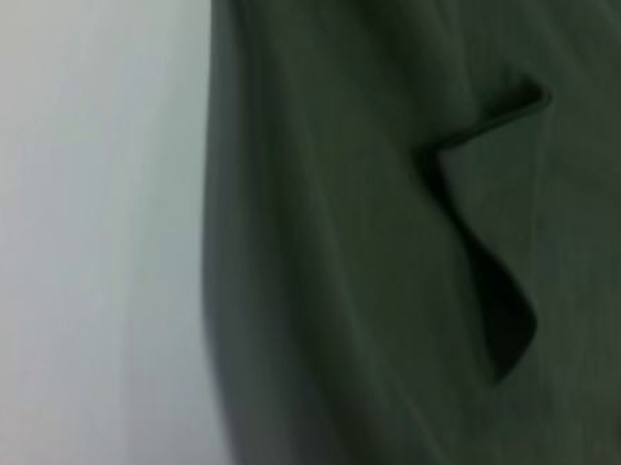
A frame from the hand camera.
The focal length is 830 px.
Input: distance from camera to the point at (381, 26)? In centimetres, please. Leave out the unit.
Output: 22.7
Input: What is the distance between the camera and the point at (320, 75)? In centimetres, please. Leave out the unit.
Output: 20.8
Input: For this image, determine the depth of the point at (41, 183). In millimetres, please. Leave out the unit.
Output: 160
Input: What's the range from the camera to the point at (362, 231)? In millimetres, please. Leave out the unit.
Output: 218
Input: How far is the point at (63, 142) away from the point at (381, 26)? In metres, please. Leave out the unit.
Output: 0.101
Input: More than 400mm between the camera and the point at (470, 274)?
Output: No.
